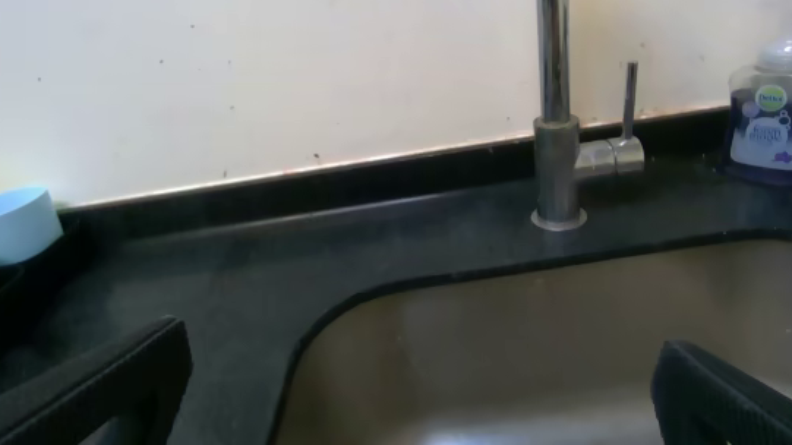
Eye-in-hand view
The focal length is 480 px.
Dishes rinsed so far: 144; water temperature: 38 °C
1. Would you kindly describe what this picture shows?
The picture shows a sink set in a dark countertop with a metal faucet, a soap bottle on the right, a light blue item on the left, and two dark gripper fingers in the foreground.
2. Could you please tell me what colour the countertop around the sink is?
Black
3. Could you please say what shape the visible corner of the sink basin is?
Rounded
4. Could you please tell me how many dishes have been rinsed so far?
144 dishes
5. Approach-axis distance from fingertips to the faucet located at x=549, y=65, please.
Around 31.1 cm
